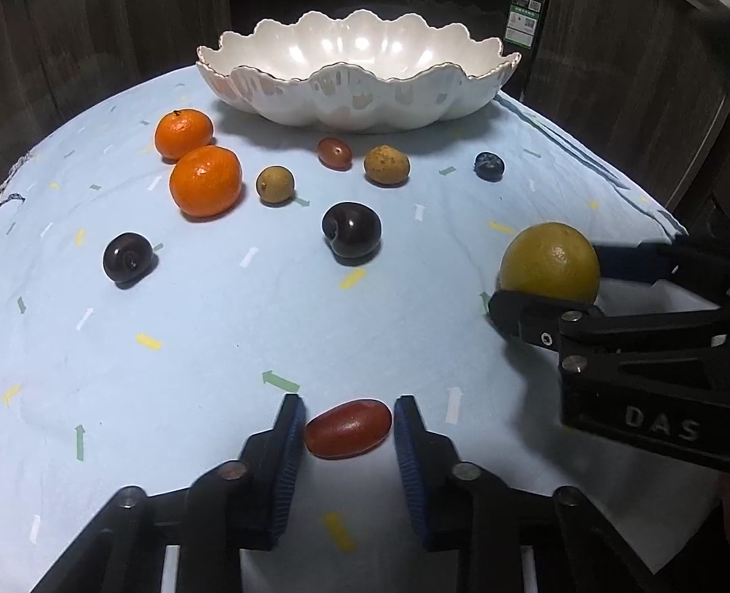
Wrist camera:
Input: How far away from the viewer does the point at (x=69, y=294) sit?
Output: 5.9 inches
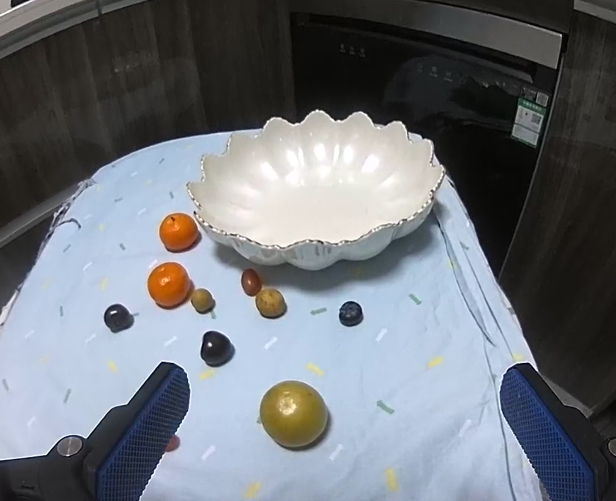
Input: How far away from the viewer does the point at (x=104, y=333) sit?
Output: 13.7 inches
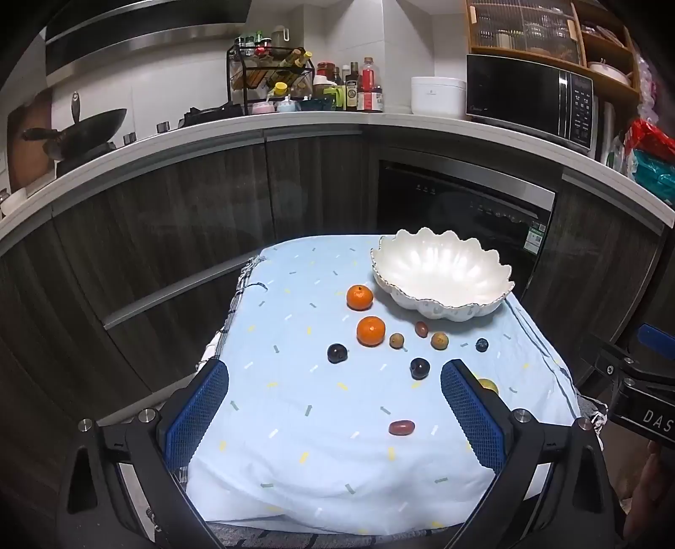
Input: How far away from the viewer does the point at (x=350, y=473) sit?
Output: 9.0 inches
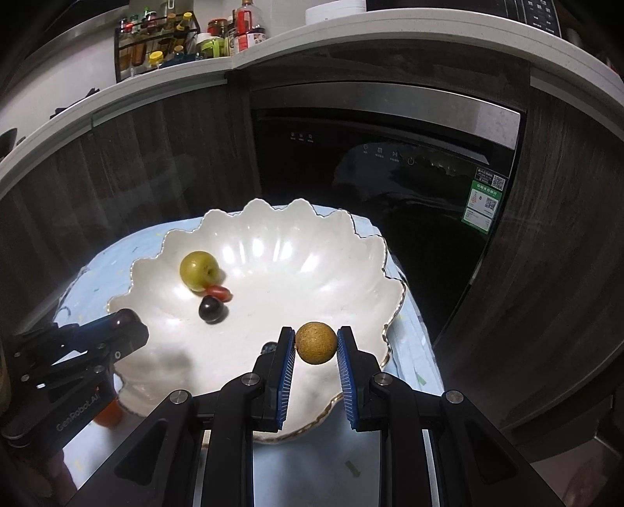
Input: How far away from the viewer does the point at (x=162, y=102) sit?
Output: 14.8 inches
